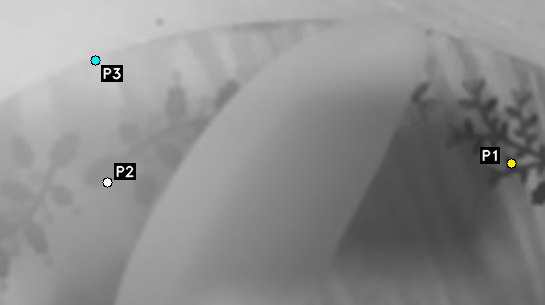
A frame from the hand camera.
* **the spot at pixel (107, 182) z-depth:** 6.0 inches
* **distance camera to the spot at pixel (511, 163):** 6.1 inches
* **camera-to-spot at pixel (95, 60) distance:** 6.0 inches
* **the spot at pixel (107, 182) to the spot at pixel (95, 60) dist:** 1.2 inches
